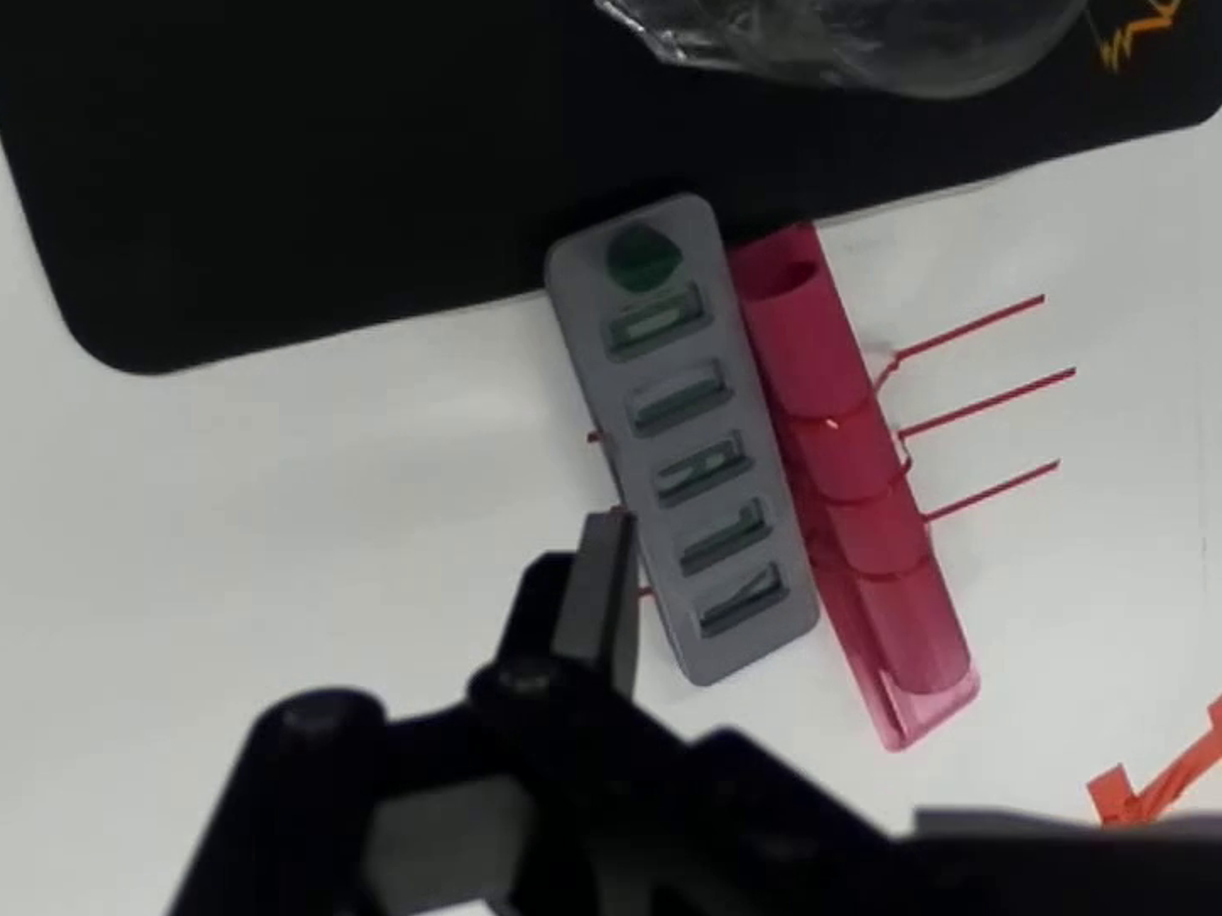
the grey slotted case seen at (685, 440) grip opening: 5.0 centimetres
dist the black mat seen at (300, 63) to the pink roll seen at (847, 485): 18.9 centimetres
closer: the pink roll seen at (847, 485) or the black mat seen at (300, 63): the black mat
